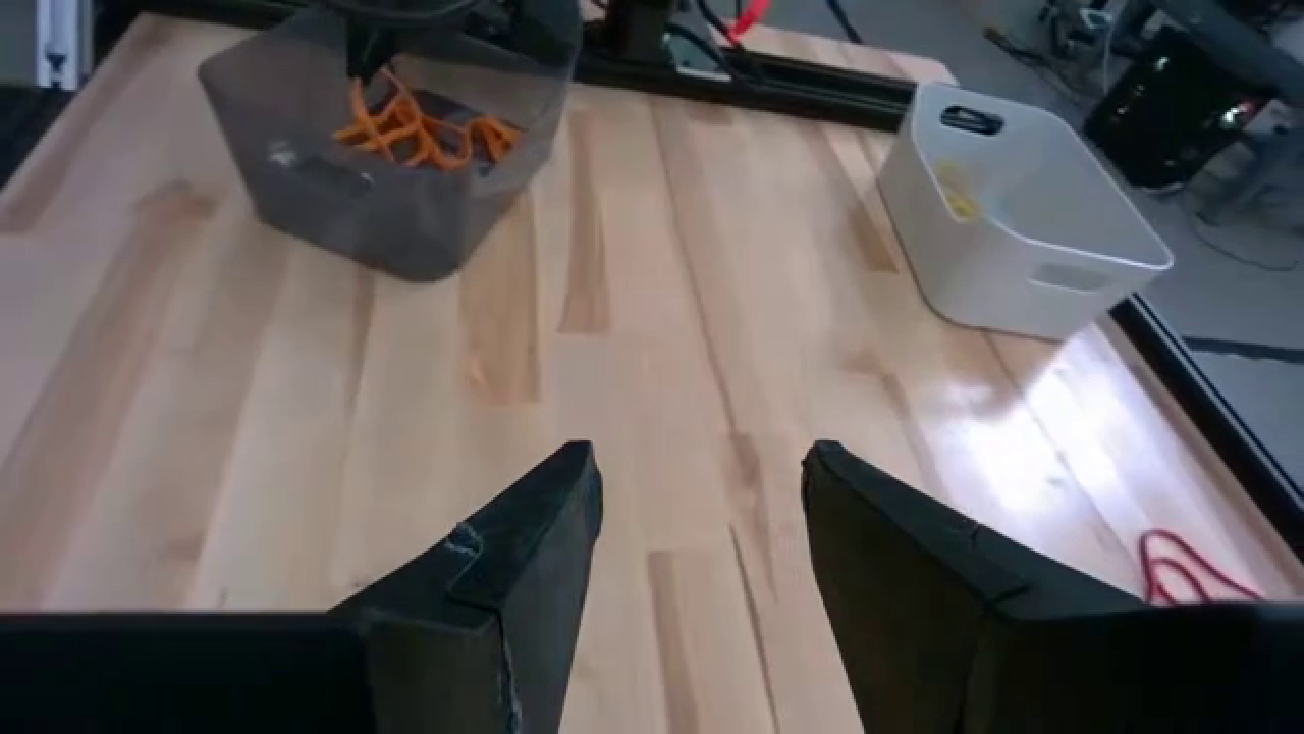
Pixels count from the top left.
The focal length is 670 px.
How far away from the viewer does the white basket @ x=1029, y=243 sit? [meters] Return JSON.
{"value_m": 0.40}

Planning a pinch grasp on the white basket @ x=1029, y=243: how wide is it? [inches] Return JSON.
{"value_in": 8}

